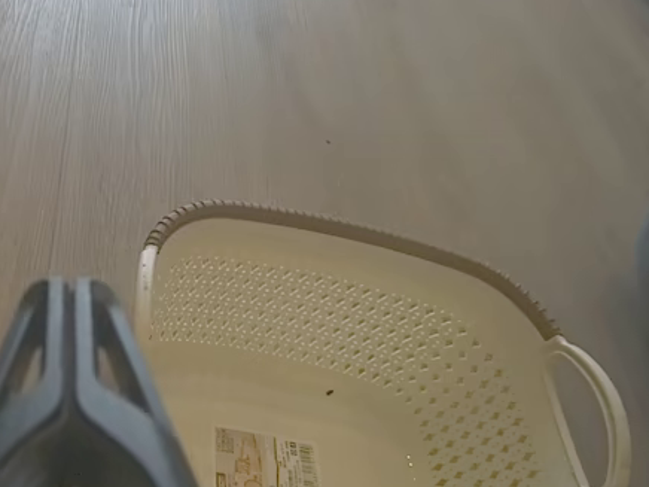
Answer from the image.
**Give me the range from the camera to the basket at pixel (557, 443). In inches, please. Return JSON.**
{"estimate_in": 21}

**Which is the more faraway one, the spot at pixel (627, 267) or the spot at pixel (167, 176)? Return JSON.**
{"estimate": "spot at pixel (627, 267)"}

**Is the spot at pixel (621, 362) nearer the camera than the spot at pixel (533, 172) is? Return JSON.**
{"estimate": true}

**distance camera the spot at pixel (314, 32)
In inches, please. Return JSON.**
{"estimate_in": 39}

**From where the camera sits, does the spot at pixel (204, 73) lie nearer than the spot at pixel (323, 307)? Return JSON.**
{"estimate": false}

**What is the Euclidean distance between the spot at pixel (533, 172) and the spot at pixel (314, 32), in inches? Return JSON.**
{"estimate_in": 13}

